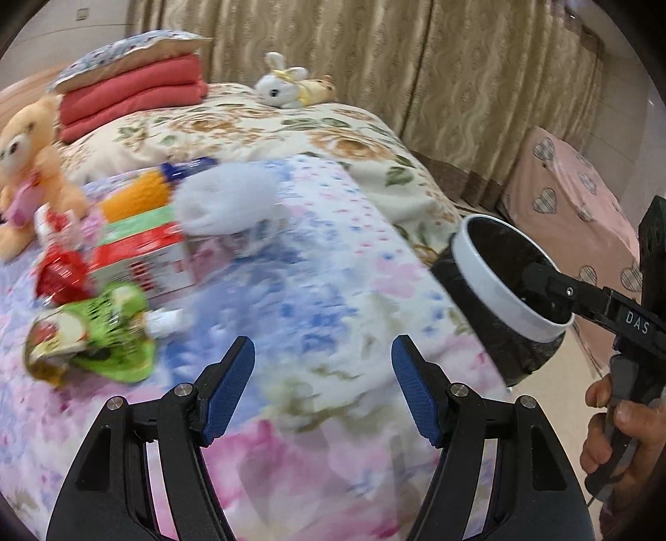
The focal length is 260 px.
1. How much distance lies between the white wad at pixel 225,199 and the orange packet at pixel 137,194, point to point (inches)? Round it. Return JSON.
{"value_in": 5}
2. How far off is the toy rabbit at pixel 287,85 from the green wrapper at pixel 104,337 (inches)? Round it. Return JSON.
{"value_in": 32}
3. How far is the surface at 300,189 from the surface at 304,328 (inches)? Round it. Return JSON.
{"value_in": 9}
